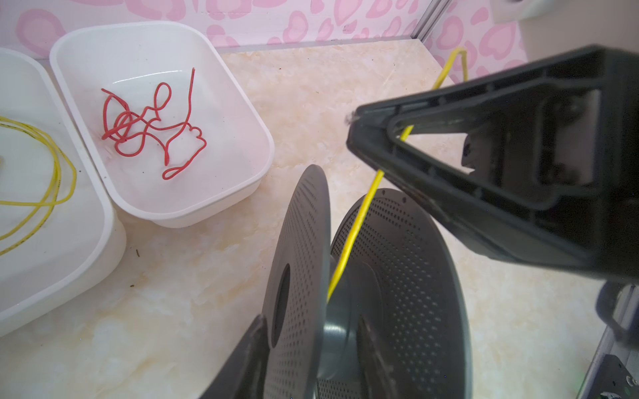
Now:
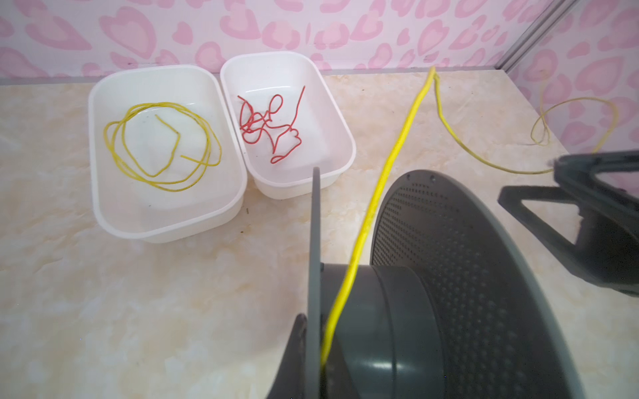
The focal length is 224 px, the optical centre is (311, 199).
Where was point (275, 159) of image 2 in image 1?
[169, 173]
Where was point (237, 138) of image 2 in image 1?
[89, 156]
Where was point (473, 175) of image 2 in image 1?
hidden
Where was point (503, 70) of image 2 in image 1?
[419, 39]
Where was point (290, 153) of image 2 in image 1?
[191, 161]
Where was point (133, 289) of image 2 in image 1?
out of view
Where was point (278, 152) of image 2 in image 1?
[172, 162]
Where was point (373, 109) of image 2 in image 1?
[294, 91]
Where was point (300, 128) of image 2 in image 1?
[203, 126]
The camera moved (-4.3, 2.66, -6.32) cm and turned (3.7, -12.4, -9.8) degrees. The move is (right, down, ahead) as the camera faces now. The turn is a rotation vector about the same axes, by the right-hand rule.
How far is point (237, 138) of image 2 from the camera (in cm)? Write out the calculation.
Match in image 1: (89, 156)
Lens distortion: small
Corrected for the turn = (89, 156) rotated by (-3.7, 12.4, 9.8) degrees = (178, 149)
Parallax in x = 178 - 237 = -59 px
Pixels from centre = 178 - 311 = -133 px
Depth = (focal length * move right - pixels from centre * move ahead) / parallax = (224 * (-4.3) - (-133) * (-6.32)) / (-59) = (-963.2 - 840.56) / (-59) = -1803.76 / (-59) = 30.6 cm
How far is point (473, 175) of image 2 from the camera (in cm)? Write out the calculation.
Match in image 1: hidden, so can't triangulate
Estimated depth ~ 44.2 cm
